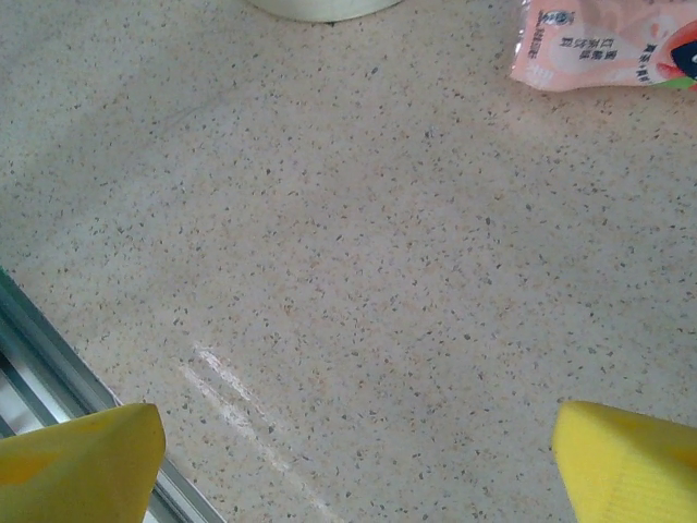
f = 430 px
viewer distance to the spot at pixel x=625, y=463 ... 7.0 centimetres
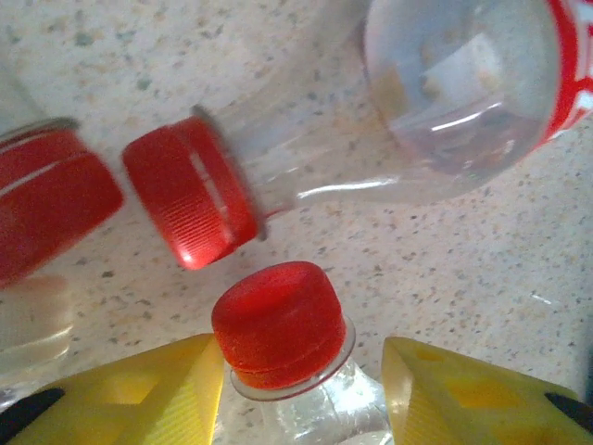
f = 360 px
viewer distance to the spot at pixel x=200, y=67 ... 10.5 centimetres
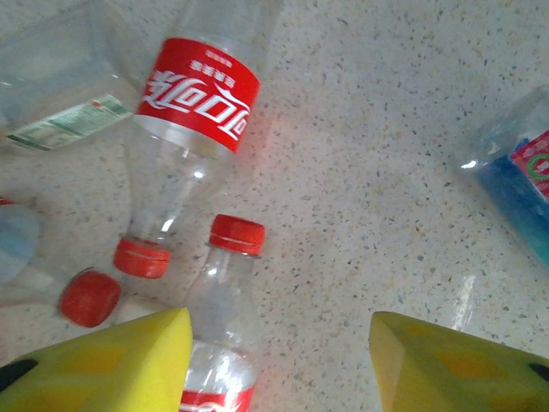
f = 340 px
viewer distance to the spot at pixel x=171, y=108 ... 17.0 centimetres
